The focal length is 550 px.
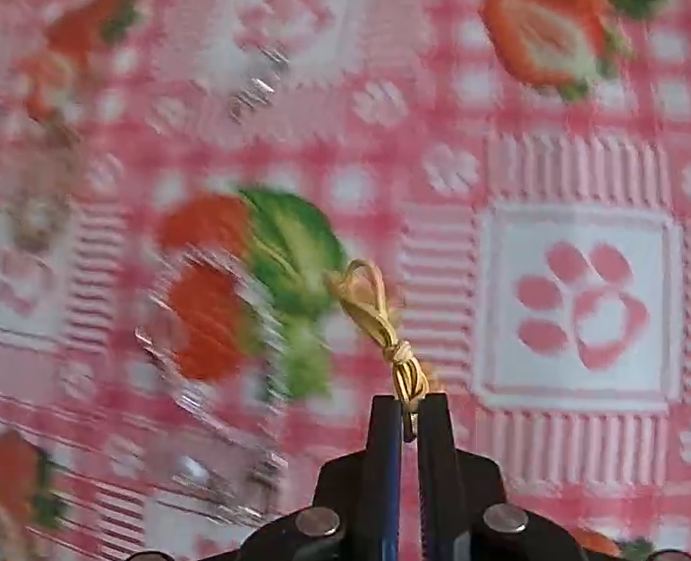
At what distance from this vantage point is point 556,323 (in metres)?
0.179

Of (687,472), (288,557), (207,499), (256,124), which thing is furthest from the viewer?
(256,124)

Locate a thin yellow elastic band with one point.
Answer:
(379, 312)

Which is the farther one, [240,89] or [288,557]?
[240,89]

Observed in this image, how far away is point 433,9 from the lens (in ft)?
0.696

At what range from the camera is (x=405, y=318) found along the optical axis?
7.60 inches

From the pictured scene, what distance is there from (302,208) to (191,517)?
0.131 meters

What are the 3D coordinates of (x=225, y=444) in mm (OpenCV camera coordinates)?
(-47, 63, 203)

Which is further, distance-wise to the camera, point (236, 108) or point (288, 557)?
point (236, 108)

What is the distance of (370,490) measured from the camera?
0.267 feet

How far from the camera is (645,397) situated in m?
0.166

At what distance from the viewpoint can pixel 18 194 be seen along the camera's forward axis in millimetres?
257

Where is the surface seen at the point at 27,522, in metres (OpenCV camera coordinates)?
(-0.164, 0.120, 0.224)

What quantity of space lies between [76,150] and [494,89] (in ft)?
0.657

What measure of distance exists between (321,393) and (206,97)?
138 millimetres

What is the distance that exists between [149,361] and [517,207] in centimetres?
15.8

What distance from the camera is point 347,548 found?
0.233 ft

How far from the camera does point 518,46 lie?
200 mm
